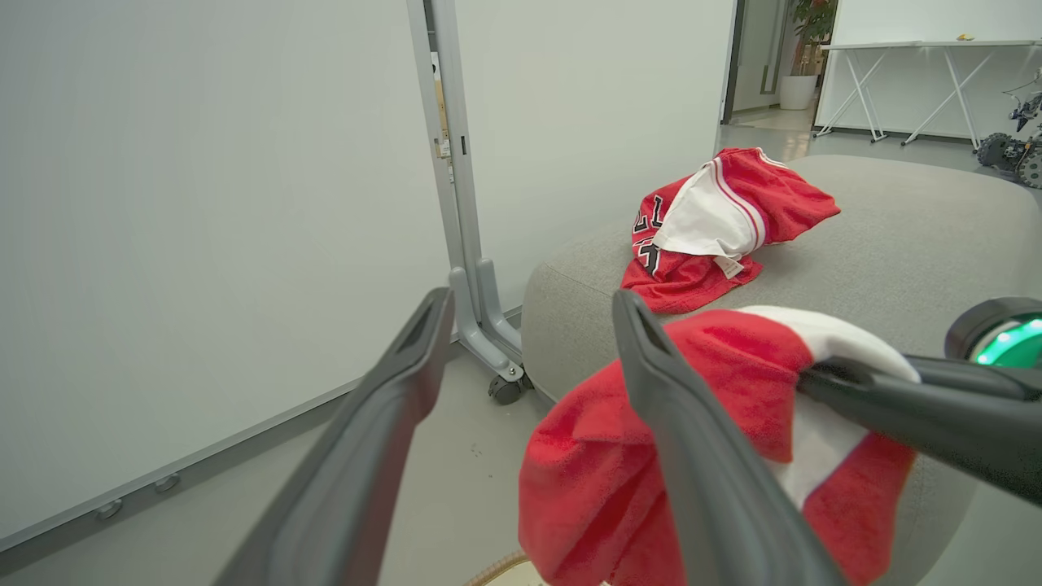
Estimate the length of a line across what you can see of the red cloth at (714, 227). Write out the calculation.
Physical size ≈ 25.2 cm
Edges: (621, 284), (799, 177)
Apparent size = √((799 - 621)² + (284 - 177)²) = 208 px
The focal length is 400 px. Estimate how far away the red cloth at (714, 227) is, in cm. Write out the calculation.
Depth = focal length × physical size / apparent size = 400 × 25.2 / 208 = 48.5 cm
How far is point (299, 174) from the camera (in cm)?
61.6
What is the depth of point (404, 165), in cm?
71.5
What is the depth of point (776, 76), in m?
4.631
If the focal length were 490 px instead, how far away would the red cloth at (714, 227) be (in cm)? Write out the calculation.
Depth = focal length × physical size / apparent size = 490 × 25.2 / 208 = 59.4 cm
